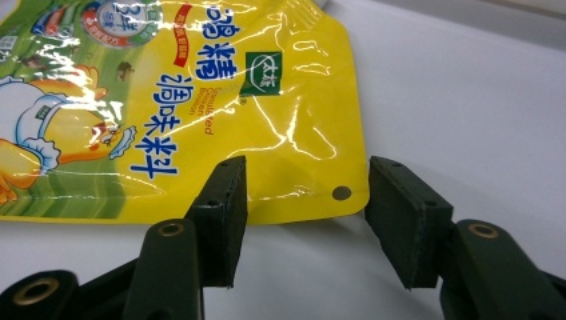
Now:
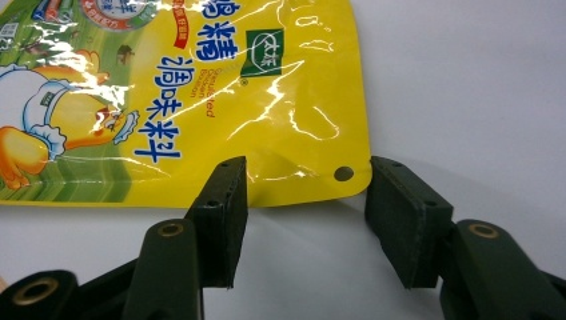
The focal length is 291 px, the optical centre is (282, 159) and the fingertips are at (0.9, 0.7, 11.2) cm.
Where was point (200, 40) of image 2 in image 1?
[200, 59]
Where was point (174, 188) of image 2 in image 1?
[169, 205]
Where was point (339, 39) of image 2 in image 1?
[336, 63]
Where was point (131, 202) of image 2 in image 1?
[125, 218]
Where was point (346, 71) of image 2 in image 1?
[343, 94]
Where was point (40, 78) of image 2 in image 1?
[37, 91]
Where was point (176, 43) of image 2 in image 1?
[176, 61]
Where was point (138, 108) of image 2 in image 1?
[135, 124]
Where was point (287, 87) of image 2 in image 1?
[285, 107]
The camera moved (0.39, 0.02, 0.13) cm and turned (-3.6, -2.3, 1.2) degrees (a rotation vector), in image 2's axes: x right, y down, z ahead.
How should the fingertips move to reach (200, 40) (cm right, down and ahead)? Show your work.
Same point in image 1: (200, 59)
Lens distortion: small
Corrected for the turn = (200, 59) rotated by (3.6, 2.3, -1.2) degrees = (208, 41)
Parallax in x = 208 - 200 = 8 px, too small to triangulate
Depth by eye ≈ 14.9 cm
Right of the camera = (x - centre x) × depth / focal length = (200 - 282) × 14.9 / 291 = -4.2 cm
Down from the camera = (y - centre y) × depth / focal length = (40 - 159) × 14.9 / 291 = -6.1 cm
From the fingertips = (right, down, depth) - fingertips = (-4.2, -6.1, 14.9) - (0.9, 0.7, 11.2) = (-5.1, -6.8, 3.7) cm
If I closed now, would that point be between the fingertips? no
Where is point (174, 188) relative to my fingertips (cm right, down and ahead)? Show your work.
Same point in image 1: (169, 205)
Lens distortion: small
Corrected for the turn = (169, 205) rotated by (3.6, 2.3, -1.2) degrees = (184, 188)
Parallax in x = 184 - 174 = 10 px
Pixels from centre = 184 - 282 = -98 px
Depth = (focal length × move right - pixels from centre × move ahead) / parallax = (291 × 0.39 - (-98) × 0.13) / 10 = (113.49 - (-12.74)) / 10 = 126.23 / 10 = 12.6 cm
Right of the camera = (x - centre x) × depth / focal length = (174 - 282) × 12.6 / 291 = -4.7 cm
Down from the camera = (y - centre y) × depth / focal length = (188 - 159) × 12.6 / 291 = 1.3 cm
From the fingertips = (right, down, depth) - fingertips = (-4.7, 1.3, 12.6) - (0.9, 0.7, 11.2) = (-5.6, 0.6, 1.4) cm
If I closed now, would that point be between the fingertips? no
